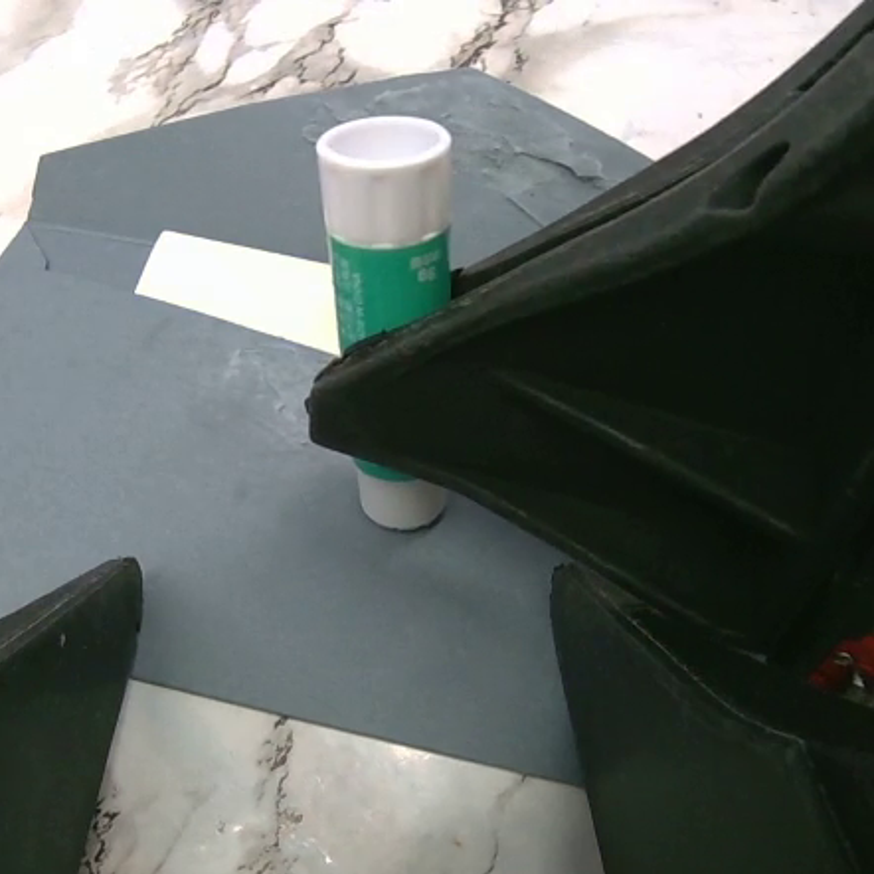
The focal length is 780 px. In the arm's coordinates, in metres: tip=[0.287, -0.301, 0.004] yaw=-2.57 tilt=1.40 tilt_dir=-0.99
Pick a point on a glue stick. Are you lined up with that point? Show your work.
Glue stick: at (386, 163)
Spot straight below the gripper: (345, 592)
Offset right in the picture ≈ 0.009 m
Offset up in the picture ≈ 0.032 m
Picture right, in the arm's axes = (cos(yaw), sin(yaw)) = (cos(-2.57), sin(-2.57)) = (-0.841, -0.541)
Picture up, in the arm's axes = (-sin(yaw), cos(yaw)) = (0.541, -0.841)
Move = offset right × picture right + offset up × picture up = 0.009 × (-0.841, -0.541) + 0.032 × (0.541, -0.841) = (0.010, -0.032) m
Goal = tip + move = (0.287, -0.301) + (0.010, -0.032) = (0.297, -0.333) m
Distance to move = √(0.010² + (-0.032)²) = 0.034 m
Lined up (within 0.02 m)? 0.034 ≥ 0.02, so no
